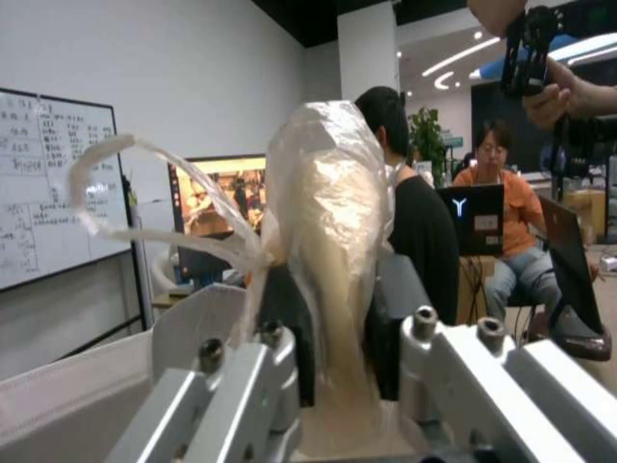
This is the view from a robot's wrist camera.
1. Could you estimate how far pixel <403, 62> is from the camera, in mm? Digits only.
5758
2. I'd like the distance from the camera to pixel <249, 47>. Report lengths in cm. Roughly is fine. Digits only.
437
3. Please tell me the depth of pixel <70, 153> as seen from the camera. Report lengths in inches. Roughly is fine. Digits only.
82
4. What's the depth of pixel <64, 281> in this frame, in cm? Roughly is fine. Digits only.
222
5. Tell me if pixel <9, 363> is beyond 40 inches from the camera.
Yes
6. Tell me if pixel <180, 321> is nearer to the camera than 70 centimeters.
Yes
